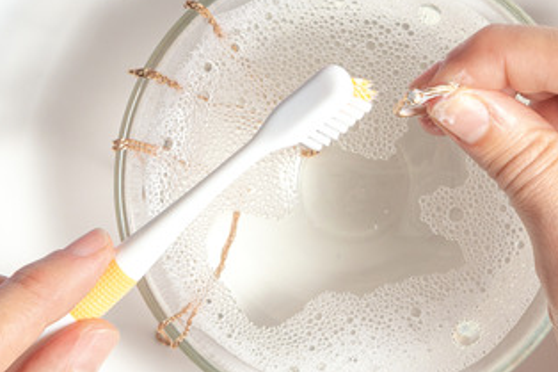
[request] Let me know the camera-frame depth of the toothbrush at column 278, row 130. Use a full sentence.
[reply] The estimated depth of the toothbrush at column 278, row 130 from the camera is 42.1 cm.
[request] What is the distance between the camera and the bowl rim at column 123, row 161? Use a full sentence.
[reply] The bowl rim at column 123, row 161 is at a depth of 46.0 cm.
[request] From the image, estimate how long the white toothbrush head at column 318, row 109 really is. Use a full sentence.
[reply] The span of the white toothbrush head at column 318, row 109 along its longest direction is 3.4 cm.
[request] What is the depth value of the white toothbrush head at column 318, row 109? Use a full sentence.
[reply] The white toothbrush head at column 318, row 109 lies at roughly 41.2 cm from the camera.
